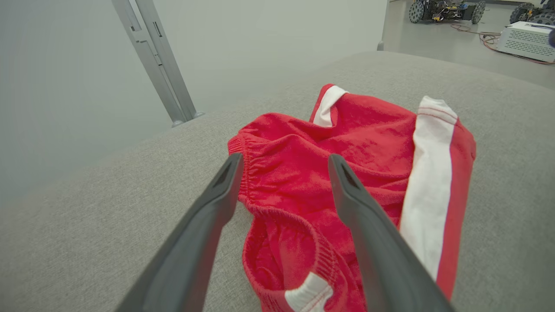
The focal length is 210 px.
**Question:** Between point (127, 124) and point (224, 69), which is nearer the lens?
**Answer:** Point (127, 124).

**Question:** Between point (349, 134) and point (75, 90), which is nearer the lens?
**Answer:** Point (349, 134).

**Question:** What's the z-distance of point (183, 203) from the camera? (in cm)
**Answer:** Approximately 21.8 cm.

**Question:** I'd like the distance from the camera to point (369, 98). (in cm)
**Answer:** Approximately 21.7 cm.

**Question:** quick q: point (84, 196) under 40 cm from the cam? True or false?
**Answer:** True.

